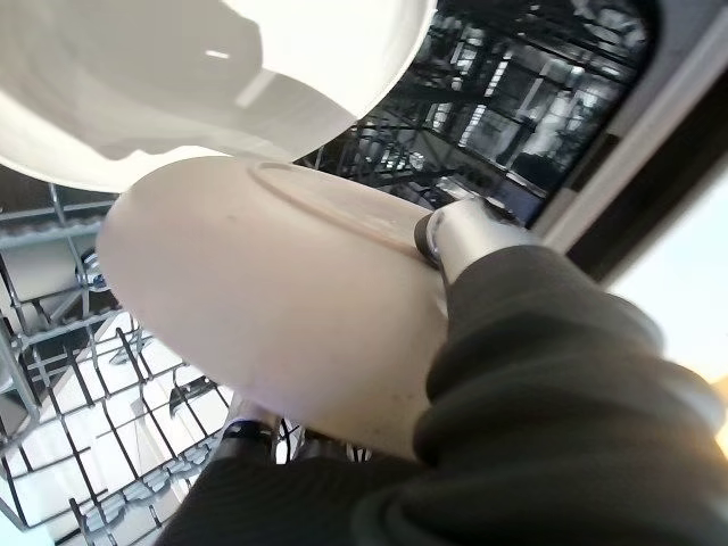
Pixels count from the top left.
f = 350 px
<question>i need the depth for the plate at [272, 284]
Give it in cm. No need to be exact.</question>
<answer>9</answer>
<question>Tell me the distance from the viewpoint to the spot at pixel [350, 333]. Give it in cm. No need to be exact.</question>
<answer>9</answer>
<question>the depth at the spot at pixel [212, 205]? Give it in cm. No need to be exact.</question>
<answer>10</answer>
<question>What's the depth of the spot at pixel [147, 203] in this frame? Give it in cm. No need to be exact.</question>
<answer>11</answer>
